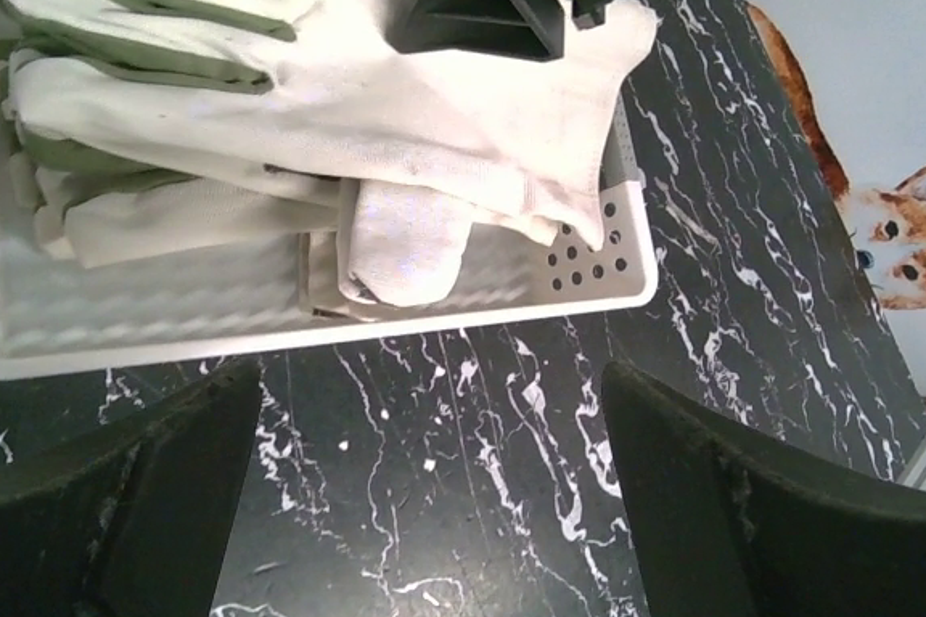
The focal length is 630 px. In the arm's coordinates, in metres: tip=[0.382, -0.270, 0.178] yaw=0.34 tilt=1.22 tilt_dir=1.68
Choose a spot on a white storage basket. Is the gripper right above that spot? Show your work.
White storage basket: pixel (15, 314)
Spot straight below the gripper: (242, 423)
Gap right in the picture ≈ -0.094 m
Gap up in the picture ≈ 0.038 m
Picture right, in the arm's axes = (cos(yaw), sin(yaw)) = (cos(0.34), sin(0.34)) = (0.943, 0.333)
Picture up, in the arm's axes = (-sin(yaw), cos(yaw)) = (-0.333, 0.943)
Move = gap right · picture right + gap up · picture up = -0.094 · (0.943, 0.333) + 0.038 · (-0.333, 0.943) = (-0.101, 0.005) m
New position = tip + move = (0.382, -0.270) + (-0.101, 0.005) = (0.281, -0.265) m
Distance to move = √((-0.101)² + 0.005²) = 0.101 m
Lined up (within 0.02 m)? 0.101 ≥ 0.02, so no
